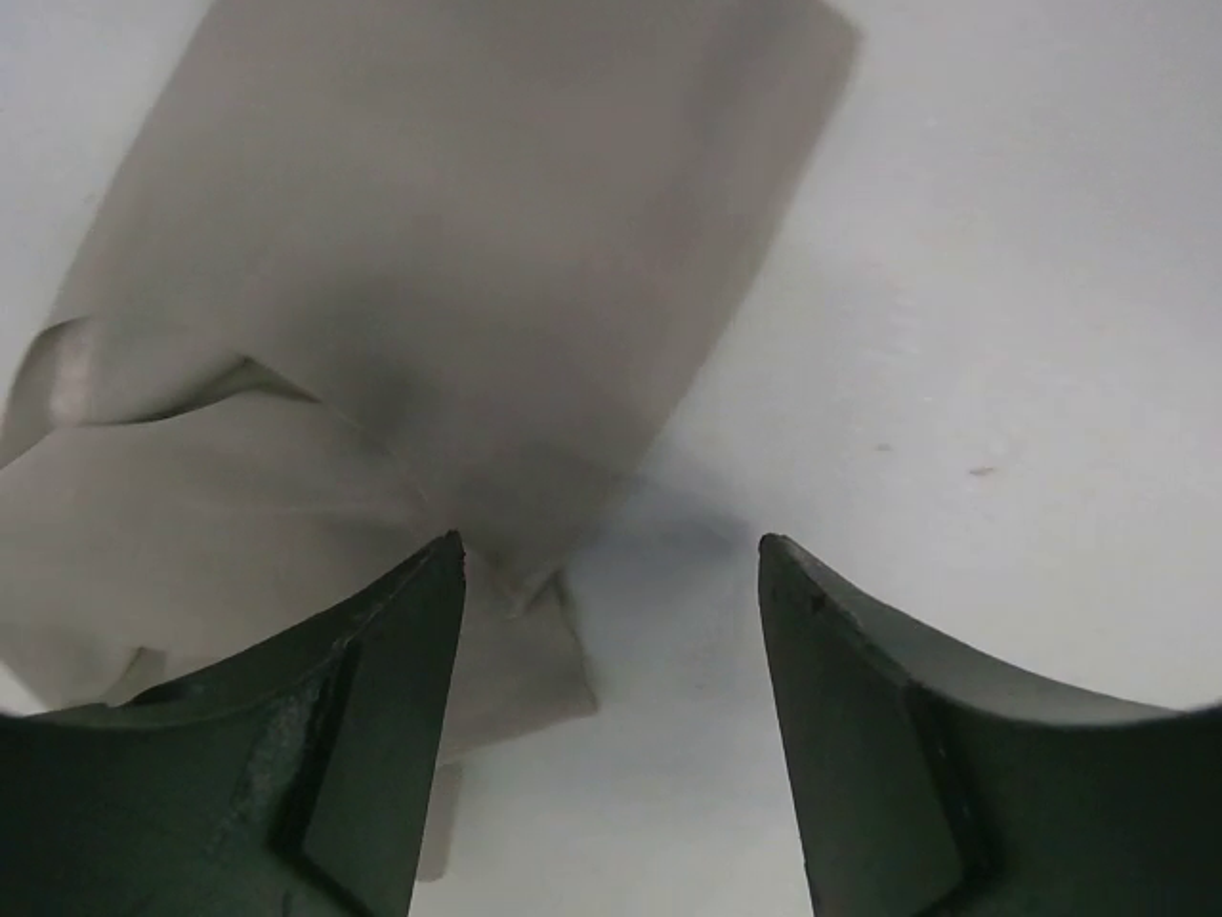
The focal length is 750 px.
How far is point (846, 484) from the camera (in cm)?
15.3
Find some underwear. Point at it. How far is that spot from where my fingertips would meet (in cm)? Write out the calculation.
Where the fingertips would meet: at (608, 553), depth ≈ 14.9 cm
Underwear: at (440, 249), depth ≈ 14.9 cm
Forward = object depth - fingertip depth = 14.9 - 14.9 = 0.0 cm
Right of the fingertips ≈ -3.4 cm
Down from the fingertips ≈ -6.1 cm
Straight-line distance = √(forward² + right² + down²) = √(0.0² + (-3.4)² + (-6.1)²) = 7.0 cm
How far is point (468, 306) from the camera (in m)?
0.151
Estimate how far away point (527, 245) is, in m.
0.147
